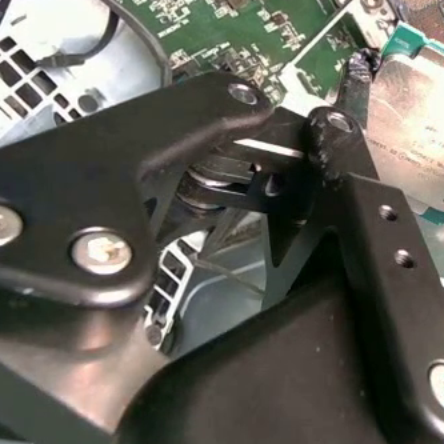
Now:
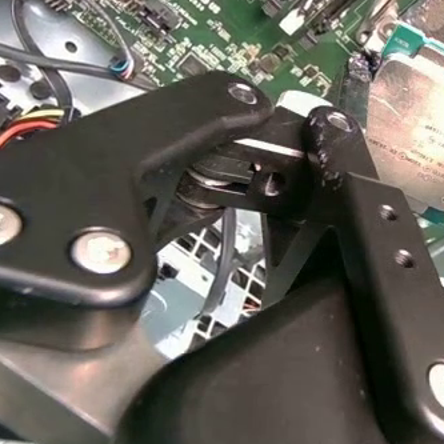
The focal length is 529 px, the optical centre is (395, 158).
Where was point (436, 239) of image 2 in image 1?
hidden
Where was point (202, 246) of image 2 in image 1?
hidden
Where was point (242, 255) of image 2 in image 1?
hidden
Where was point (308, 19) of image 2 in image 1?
out of view
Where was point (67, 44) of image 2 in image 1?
out of view
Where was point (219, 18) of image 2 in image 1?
out of view
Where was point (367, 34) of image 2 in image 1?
out of view
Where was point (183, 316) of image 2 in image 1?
hidden
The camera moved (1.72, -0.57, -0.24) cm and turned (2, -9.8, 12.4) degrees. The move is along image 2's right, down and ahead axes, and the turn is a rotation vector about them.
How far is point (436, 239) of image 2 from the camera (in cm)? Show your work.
Match in image 1: hidden, so can't triangulate
Depth by eye ≈ 31.2 cm
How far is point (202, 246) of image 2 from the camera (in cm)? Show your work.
Match in image 1: hidden, so can't triangulate
Depth by eye ≈ 25.3 cm
